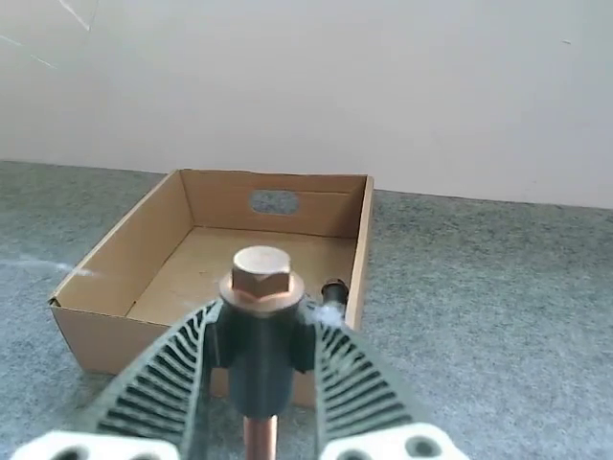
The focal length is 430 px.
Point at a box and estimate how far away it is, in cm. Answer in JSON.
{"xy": [124, 258], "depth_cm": 31.6}
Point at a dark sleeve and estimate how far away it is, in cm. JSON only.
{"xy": [261, 356], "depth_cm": 10.9}
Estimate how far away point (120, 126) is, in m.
0.52
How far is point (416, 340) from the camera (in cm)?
29.6
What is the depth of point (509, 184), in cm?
42.2
